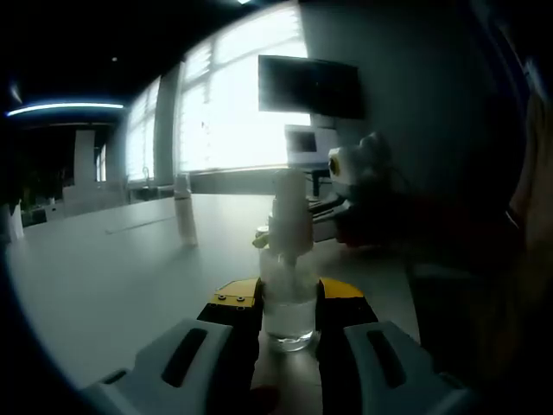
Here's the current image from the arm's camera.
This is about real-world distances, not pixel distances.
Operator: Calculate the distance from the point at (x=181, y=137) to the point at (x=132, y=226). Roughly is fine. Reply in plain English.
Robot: It's about 183cm.
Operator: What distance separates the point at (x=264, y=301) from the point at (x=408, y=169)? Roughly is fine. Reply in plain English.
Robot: About 108cm apart.
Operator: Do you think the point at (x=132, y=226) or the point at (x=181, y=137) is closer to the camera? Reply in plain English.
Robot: I'd say the point at (x=132, y=226).
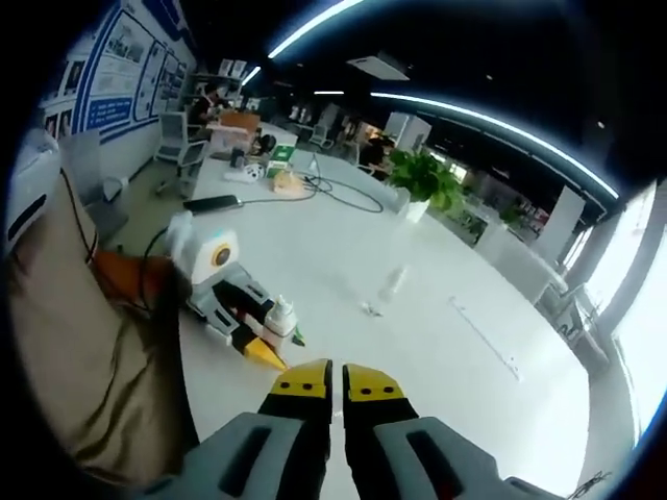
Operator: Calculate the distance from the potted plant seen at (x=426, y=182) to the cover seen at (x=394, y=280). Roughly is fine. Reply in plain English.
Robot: It's about 62cm.
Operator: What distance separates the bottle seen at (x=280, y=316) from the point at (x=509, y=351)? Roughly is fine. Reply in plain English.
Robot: About 57cm apart.
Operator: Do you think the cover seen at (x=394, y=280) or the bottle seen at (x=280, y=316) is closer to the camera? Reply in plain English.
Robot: I'd say the bottle.
